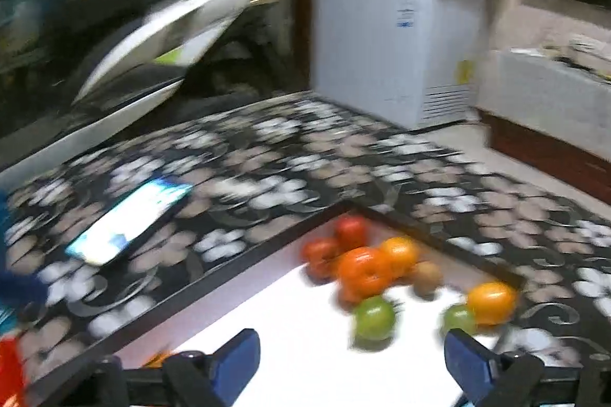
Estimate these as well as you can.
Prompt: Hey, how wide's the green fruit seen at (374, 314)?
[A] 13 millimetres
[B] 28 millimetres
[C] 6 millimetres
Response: B

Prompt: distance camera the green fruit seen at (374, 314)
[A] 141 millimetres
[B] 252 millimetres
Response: B

